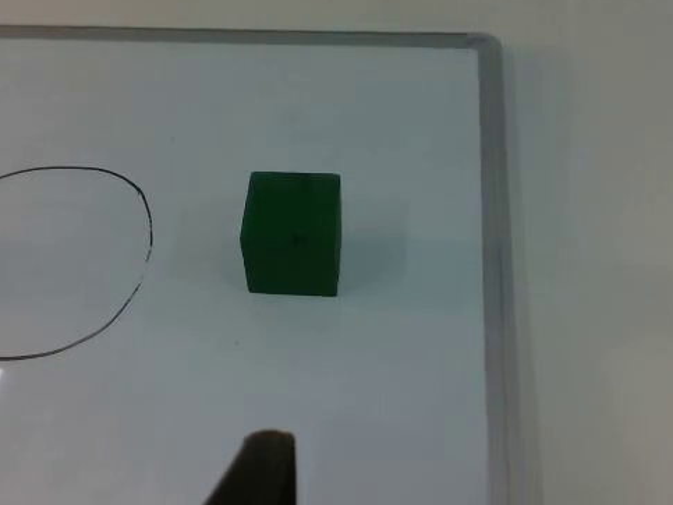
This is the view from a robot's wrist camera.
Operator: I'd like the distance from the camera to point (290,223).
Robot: About 42.8 centimeters.
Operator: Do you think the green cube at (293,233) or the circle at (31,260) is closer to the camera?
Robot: The green cube.
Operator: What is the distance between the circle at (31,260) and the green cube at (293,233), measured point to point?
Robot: About 16.8 centimeters.
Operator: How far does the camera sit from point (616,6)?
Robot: About 62.9 centimeters.
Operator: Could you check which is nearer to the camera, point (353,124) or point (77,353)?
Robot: Point (77,353).
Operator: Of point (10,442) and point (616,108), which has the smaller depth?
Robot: Point (10,442).
